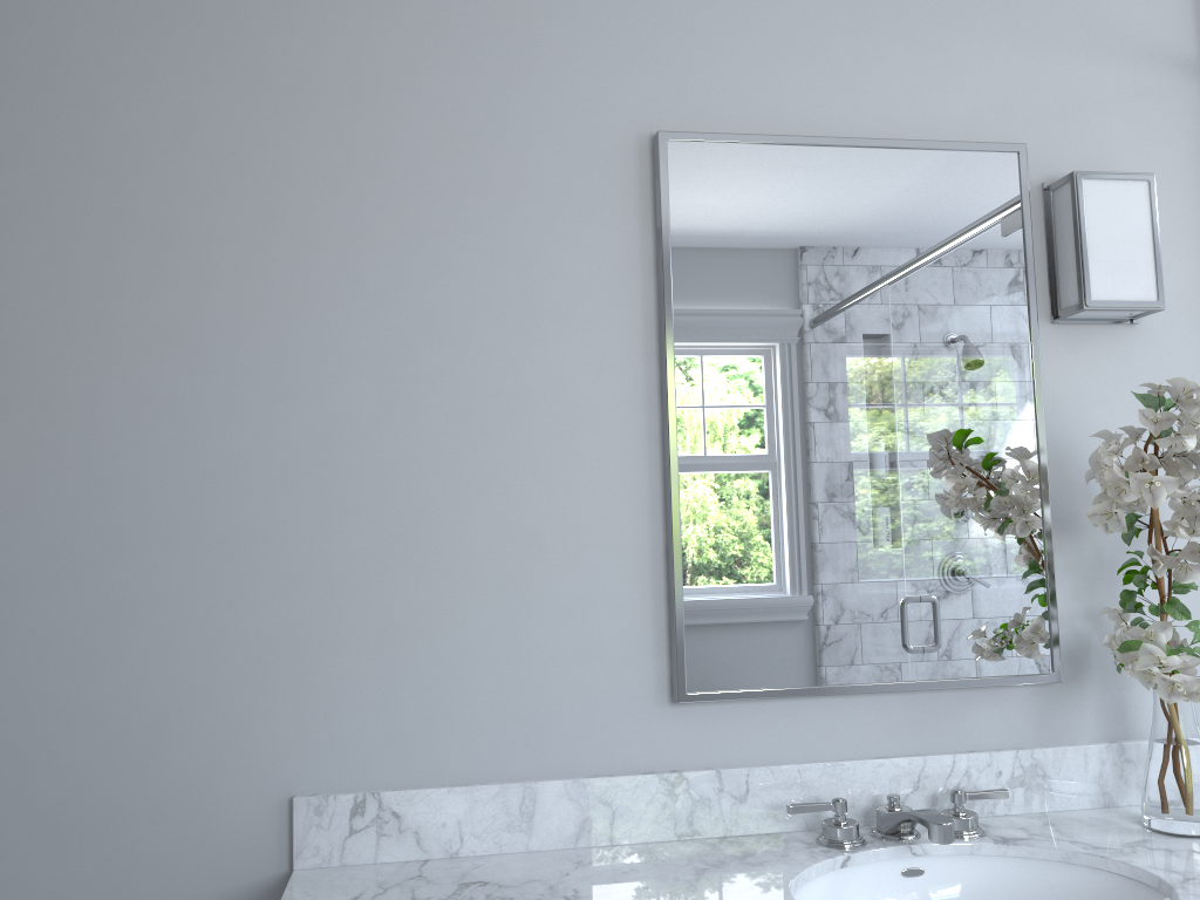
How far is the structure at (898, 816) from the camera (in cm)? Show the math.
Endpoints: (787, 812), (1007, 797)
Real size ≈ 35.8 cm
Apparent size = √((1007 − 787)² + (812 − 797)²) = 221 px
Focal length ≈ 1040 px
Distance from the camera = focal length × real size / apparent size = 1040 × 35.8 / 221 = 168.5 cm
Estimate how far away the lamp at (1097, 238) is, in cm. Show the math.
Endpoints: (1104, 172), (1104, 322)
Real size ≈ 27.3 cm
Apparent size = 322 − 172 = 150 px
Distance from the camera = focal length × real size / apparent size = 1040 × 27.3 / 150 = 189.3 cm
